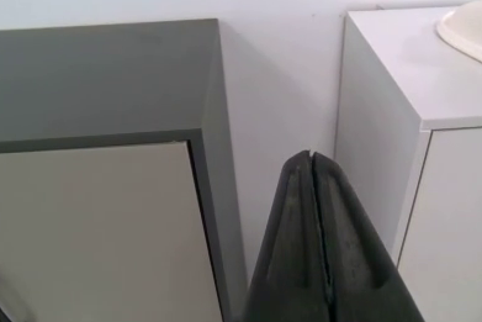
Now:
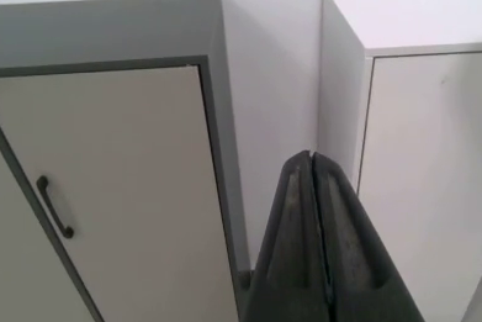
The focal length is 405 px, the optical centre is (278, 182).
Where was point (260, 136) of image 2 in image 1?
[266, 175]
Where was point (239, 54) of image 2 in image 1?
[243, 89]
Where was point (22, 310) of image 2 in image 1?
out of view
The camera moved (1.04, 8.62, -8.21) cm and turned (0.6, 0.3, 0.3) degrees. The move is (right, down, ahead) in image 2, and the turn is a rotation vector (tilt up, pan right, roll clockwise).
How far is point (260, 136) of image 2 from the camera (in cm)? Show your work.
Match in image 1: (266, 175)
Lens distortion: small
Corrected for the turn = (266, 175) rotated by (-0.6, -0.3, -0.3) degrees = (264, 179)
Disparity in y = 179 − 136 = 43 px
Pixels from centre = 179 − 182 = -3 px
Depth = (focal length × move down − pixels from centre × move ahead) / disparity = (405 × 8.62 − (-3) × (-8.21)) / 43 = (3491.1 − 24.63) / 43 = 3466.47 / 43 = 80.6 cm
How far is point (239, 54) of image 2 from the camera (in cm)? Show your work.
Match in image 1: (243, 89)
Lens distortion: small
Corrected for the turn = (243, 89) rotated by (-0.6, -0.3, -0.3) degrees = (240, 94)
Disparity in y = 94 − 54 = 40 px
Pixels from centre = 94 − 182 = -88 px
Depth = (focal length × move down − pixels from centre × move ahead) / disparity = (405 × 8.62 − (-88) × (-8.21)) / 40 = (3491.1 − 722.48) / 40 = 2768.62 / 40 = 69.2 cm
